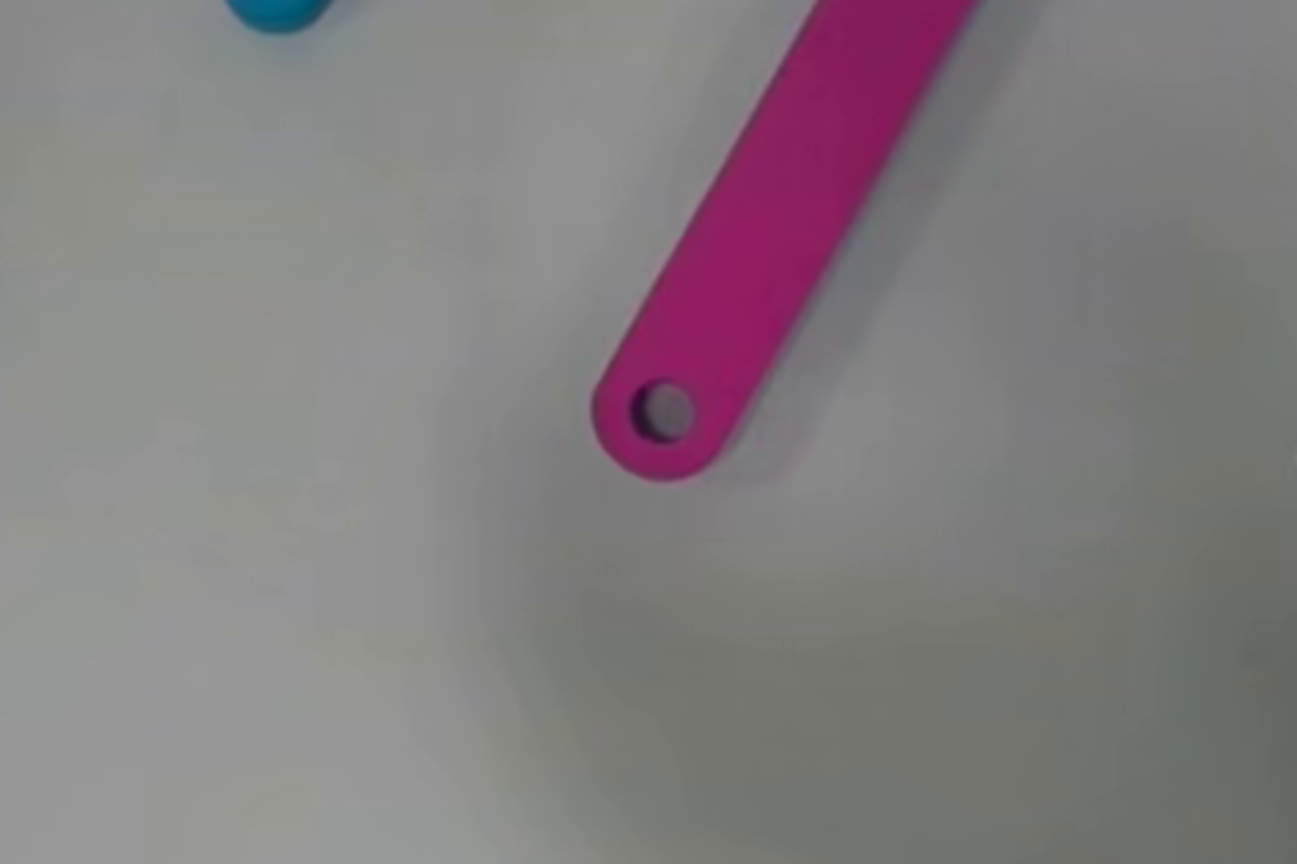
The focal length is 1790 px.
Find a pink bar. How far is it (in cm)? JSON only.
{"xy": [851, 83], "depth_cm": 25.3}
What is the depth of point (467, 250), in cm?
26.7
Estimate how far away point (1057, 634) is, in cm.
24.7
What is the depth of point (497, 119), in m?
0.27
